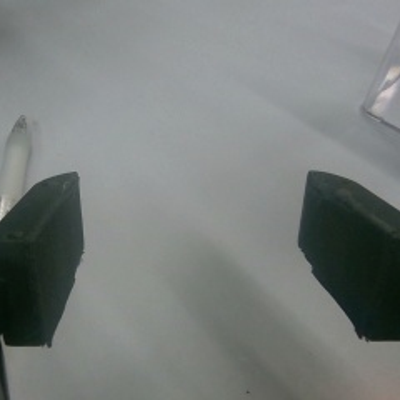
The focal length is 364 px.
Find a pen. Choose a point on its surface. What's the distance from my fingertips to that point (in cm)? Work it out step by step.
Where the fingertips would meet: pixel (194, 221), depth ≈ 11.2 cm
Pen: pixel (14, 167), depth ≈ 17.5 cm
Ahead = object depth - fingertip depth = 17.5 - 11.2 = 6.3 cm
Right of the fingertips ≈ -8.2 cm
Down from the fingertips ≈ -2.2 cm
Distance = √(ahead² + right² + down²) = √(6.3² + (-8.2)² + (-2.2)²) = 10.6 cm
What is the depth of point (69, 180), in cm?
9.4
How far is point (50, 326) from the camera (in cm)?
7.7
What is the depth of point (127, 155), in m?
0.178
